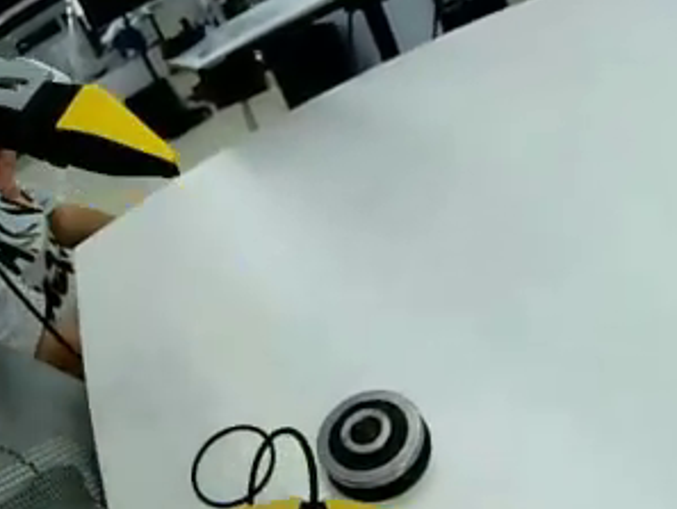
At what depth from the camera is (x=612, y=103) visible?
33.8 cm

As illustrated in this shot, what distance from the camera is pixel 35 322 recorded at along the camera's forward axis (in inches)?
19.28

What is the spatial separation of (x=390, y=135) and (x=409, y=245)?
16.1 centimetres

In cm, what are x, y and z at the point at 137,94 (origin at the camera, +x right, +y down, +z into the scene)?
(-126.4, -102.2, 275.9)

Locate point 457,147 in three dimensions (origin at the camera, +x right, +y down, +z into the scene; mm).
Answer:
(92, -83, 360)

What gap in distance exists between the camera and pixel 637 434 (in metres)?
0.148

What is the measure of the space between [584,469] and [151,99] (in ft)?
10.294

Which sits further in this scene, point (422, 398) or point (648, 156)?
point (648, 156)

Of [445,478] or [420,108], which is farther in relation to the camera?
[420,108]

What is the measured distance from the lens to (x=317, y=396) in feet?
0.722

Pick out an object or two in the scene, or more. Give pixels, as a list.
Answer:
- ring [249,464]

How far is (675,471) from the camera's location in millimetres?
130

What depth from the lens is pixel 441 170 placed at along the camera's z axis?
1.114 ft

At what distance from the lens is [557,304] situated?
212 mm

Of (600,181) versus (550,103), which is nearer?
(600,181)

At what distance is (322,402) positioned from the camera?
0.215 m

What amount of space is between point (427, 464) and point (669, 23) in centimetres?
59.5

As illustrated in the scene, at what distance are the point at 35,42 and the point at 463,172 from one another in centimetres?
465.3
